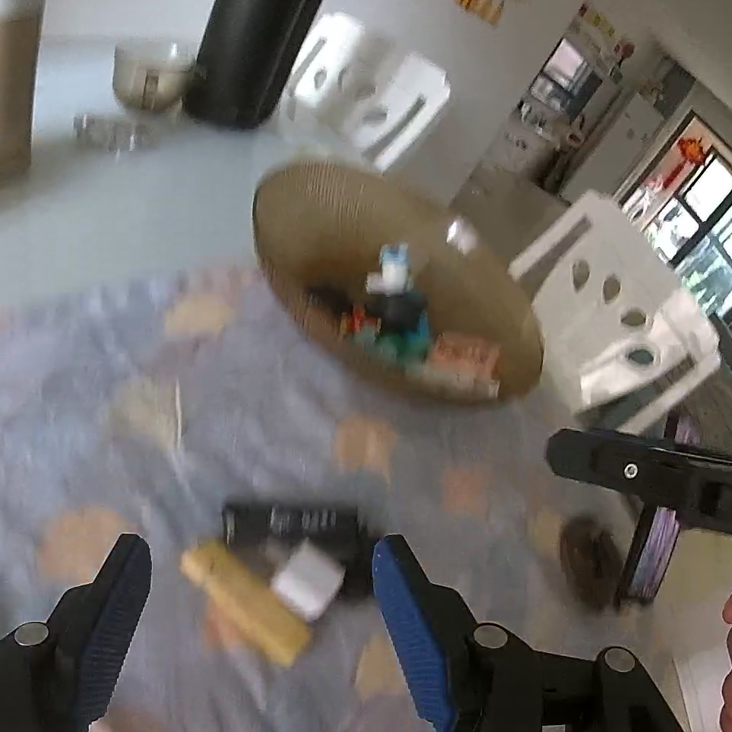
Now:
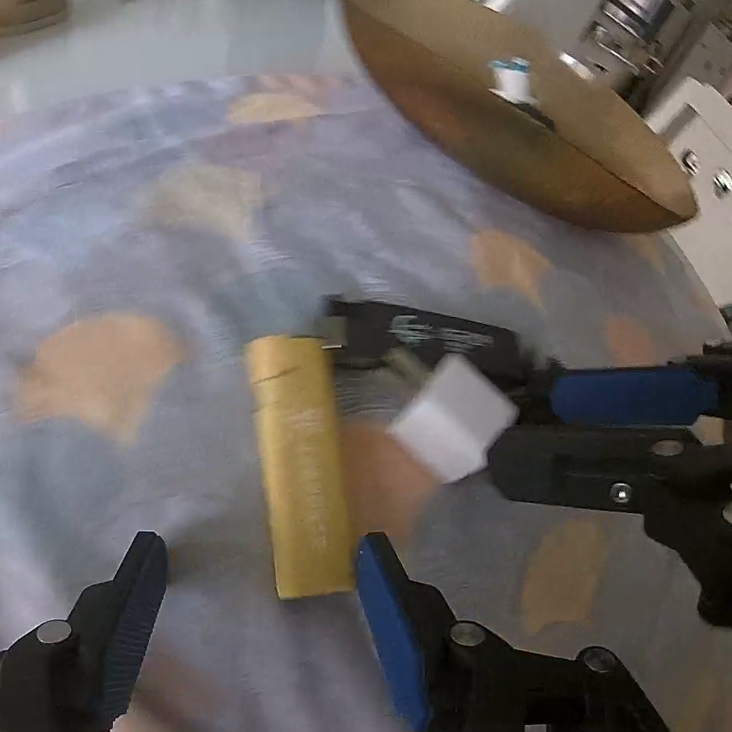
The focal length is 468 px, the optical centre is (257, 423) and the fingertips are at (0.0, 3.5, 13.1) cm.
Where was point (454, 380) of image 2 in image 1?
[304, 557]
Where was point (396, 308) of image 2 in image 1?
[271, 503]
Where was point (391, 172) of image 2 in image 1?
[280, 378]
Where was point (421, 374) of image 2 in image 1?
[282, 556]
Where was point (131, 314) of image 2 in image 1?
[105, 509]
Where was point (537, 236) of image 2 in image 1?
[393, 416]
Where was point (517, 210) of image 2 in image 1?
[381, 392]
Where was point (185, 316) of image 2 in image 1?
[139, 511]
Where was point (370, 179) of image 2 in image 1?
[264, 387]
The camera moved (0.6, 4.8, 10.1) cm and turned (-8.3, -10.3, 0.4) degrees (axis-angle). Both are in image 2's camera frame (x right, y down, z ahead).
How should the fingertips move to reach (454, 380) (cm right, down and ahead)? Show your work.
Match in image 1: (304, 557)
Lens distortion: too large to triangulate
Depth ≈ 13.2 cm
Right of the camera ≈ 6.0 cm
Down from the camera ≈ -1.3 cm
From the fingertips = (right, down, depth) - fingertips = (6.0, -1.3, 13.2) - (0.0, 3.5, 13.1) = (6.0, -4.8, 0.1) cm
Between the fingers? no
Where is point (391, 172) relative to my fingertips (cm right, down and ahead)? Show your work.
Match in image 1: (280, 378)
Lens distortion: too large to triangulate
Depth ≈ 20.5 cm
Right of the camera ≈ 6.8 cm
Down from the camera ≈ -12.7 cm
From the fingertips = (right, down, depth) - fingertips = (6.8, -12.7, 20.5) - (0.0, 3.5, 13.1) = (6.8, -16.2, 7.4) cm
Between the fingers? no
